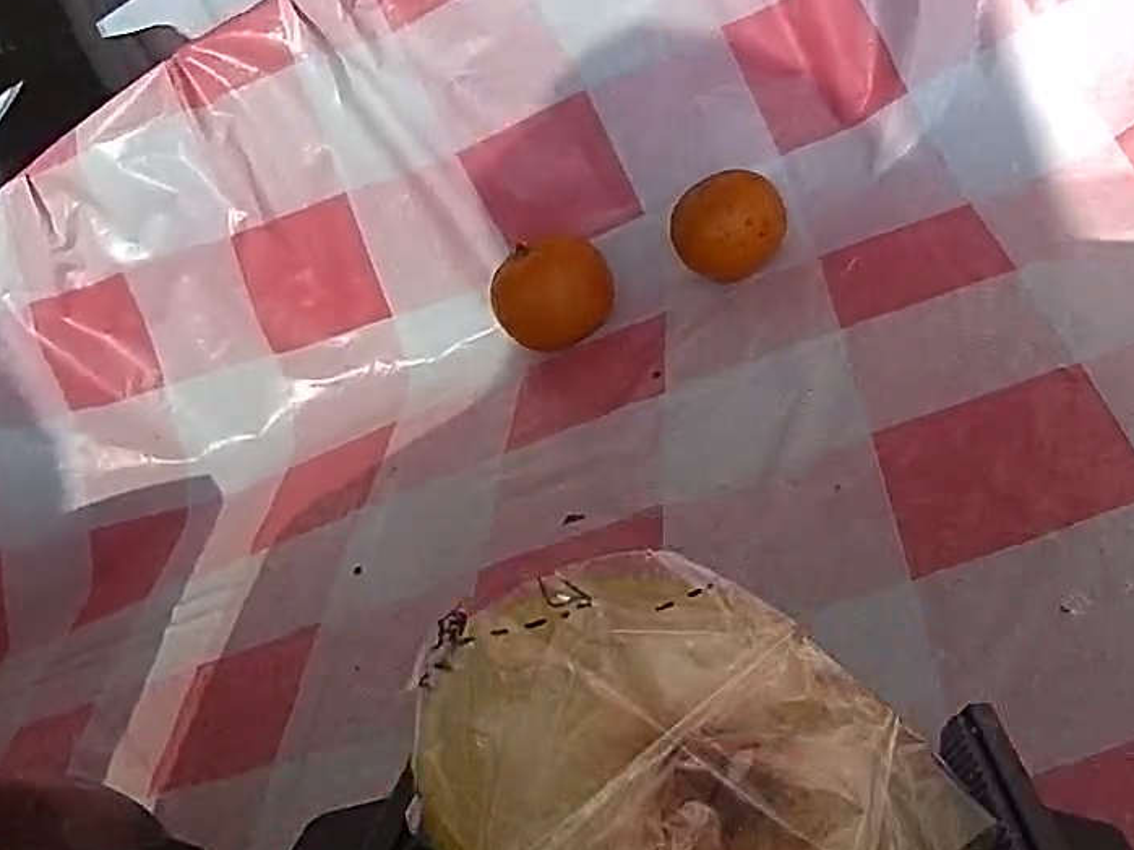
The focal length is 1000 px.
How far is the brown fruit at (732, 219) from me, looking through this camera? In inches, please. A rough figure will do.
13 inches.
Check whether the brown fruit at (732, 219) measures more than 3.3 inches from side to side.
No.
